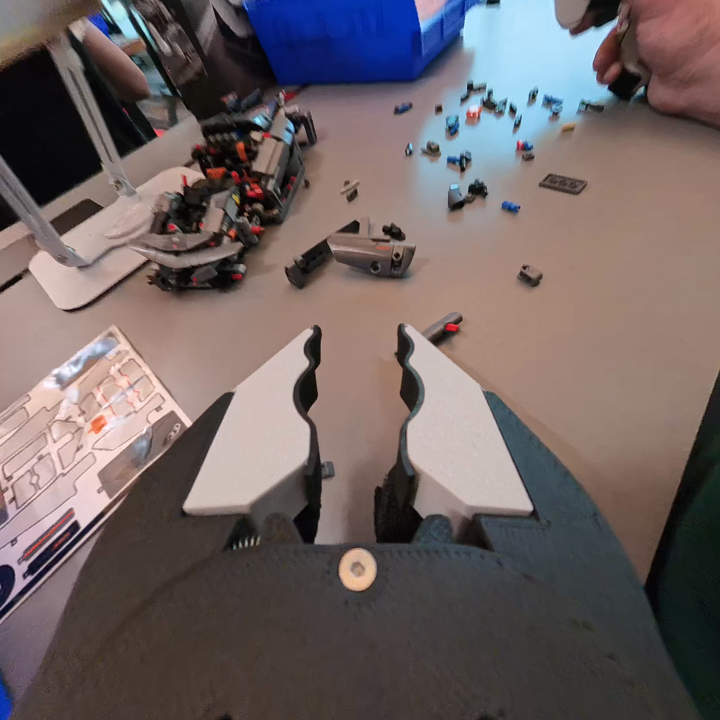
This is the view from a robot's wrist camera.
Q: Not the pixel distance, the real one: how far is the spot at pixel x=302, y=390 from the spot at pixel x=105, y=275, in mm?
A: 347
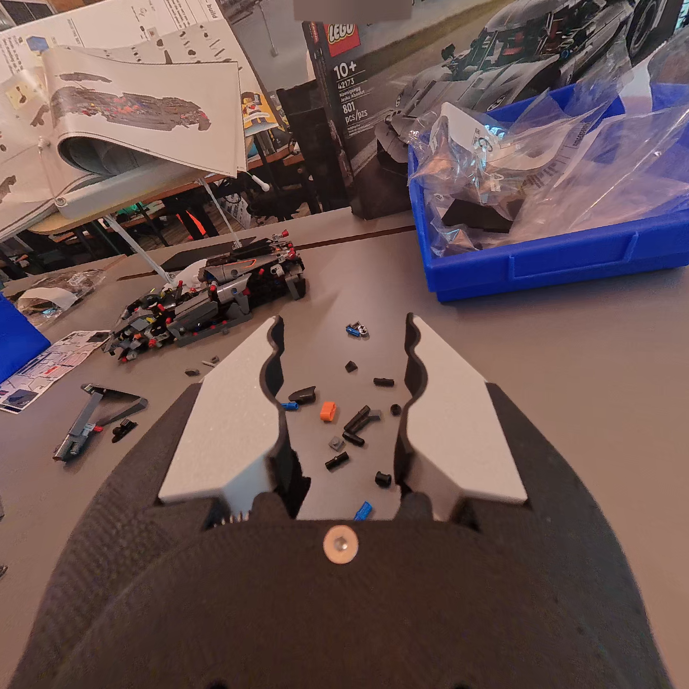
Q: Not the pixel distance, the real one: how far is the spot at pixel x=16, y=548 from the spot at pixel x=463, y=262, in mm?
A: 405
